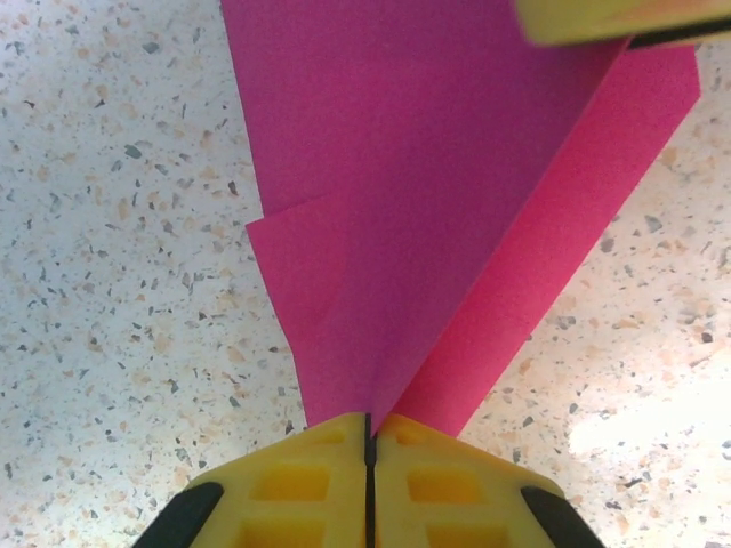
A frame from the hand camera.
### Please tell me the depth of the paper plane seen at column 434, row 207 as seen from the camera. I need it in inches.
3.9

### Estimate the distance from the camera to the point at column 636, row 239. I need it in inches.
3.6

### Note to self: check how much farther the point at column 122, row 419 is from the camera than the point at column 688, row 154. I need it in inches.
1.1

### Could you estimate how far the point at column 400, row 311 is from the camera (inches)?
4.0

